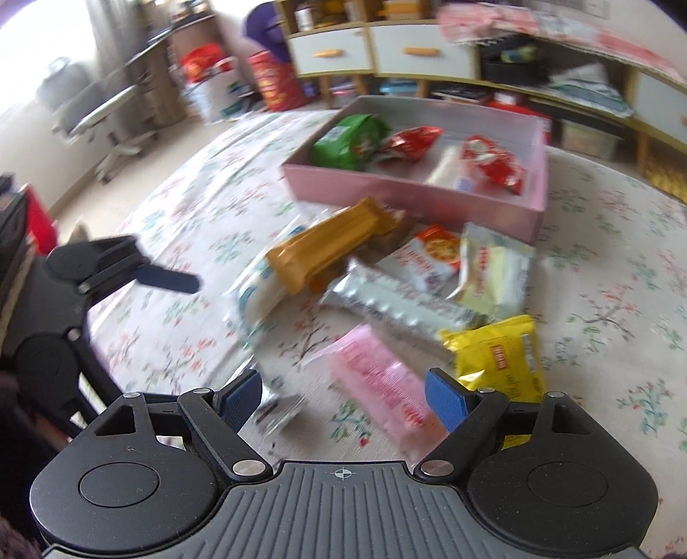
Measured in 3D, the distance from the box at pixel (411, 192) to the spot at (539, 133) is 20 cm.
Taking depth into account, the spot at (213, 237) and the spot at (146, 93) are 262 cm apart.
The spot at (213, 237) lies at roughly 34 cm from the camera.
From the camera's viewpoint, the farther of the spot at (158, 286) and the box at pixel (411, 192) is the box at pixel (411, 192).
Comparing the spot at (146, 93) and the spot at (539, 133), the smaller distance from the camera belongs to the spot at (539, 133).
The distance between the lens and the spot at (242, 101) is 156 cm.
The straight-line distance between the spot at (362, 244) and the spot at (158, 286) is 16 cm.
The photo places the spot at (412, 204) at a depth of 27 cm.
